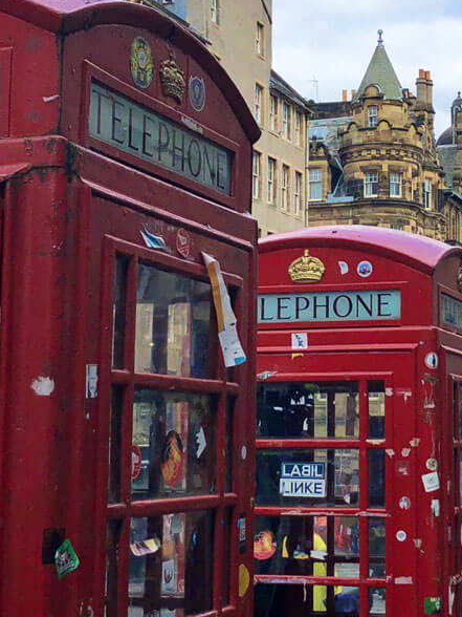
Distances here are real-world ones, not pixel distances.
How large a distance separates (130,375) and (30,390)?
38 cm

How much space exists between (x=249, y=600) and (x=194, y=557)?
351mm

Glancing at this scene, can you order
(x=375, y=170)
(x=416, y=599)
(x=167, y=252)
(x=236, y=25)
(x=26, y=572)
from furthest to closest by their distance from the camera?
(x=375, y=170)
(x=236, y=25)
(x=416, y=599)
(x=167, y=252)
(x=26, y=572)

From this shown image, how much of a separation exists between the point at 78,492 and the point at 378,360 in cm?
306

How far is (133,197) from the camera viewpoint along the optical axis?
3310mm

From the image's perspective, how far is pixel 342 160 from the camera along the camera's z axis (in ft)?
209

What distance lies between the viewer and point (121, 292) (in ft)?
10.6

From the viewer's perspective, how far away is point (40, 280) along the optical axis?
296cm

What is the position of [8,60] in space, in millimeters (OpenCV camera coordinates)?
(-489, -546, 3053)

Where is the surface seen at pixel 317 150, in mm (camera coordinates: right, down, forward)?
(3967, -7224, 63085)

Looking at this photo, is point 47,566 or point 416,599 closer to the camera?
point 47,566

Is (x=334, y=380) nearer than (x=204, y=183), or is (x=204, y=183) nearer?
(x=204, y=183)

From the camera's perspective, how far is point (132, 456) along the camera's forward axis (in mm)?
3314

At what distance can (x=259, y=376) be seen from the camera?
6.20 meters

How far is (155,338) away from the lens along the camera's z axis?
346cm

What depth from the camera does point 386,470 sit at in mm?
5795

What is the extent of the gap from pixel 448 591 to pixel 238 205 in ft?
7.91

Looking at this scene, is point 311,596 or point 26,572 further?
point 311,596

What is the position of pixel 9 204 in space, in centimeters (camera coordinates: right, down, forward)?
(-47, -22, 298)

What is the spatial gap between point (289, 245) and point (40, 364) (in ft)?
11.3

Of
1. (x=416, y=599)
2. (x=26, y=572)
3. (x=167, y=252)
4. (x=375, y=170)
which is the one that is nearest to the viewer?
(x=26, y=572)

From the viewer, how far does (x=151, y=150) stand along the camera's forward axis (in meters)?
3.48

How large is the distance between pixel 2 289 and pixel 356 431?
3203mm
